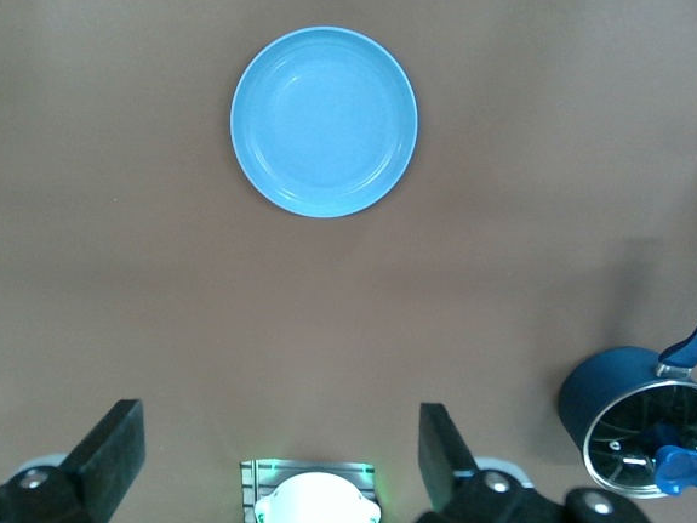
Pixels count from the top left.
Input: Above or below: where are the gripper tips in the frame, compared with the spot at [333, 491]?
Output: above
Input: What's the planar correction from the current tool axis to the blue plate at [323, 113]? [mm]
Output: right: 21 and up: 160
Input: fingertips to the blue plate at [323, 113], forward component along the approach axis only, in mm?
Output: 370
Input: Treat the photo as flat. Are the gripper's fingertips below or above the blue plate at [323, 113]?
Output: below
